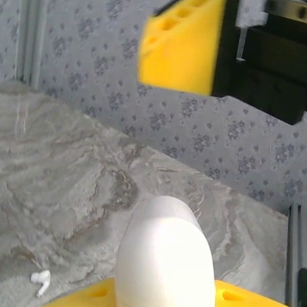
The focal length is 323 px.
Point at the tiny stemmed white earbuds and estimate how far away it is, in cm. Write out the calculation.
Pixel: (44, 277)
Endpoints: (40, 272), (40, 295)
Size in pixels = 295 - 272 = 23 px
Real size ~ 2.8 cm
Depth = focal length * real size / size in pixels = 323 * 2.8 / 23 = 39.3 cm
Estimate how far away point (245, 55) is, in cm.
17.3
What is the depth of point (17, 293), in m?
0.363
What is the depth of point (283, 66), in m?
0.158
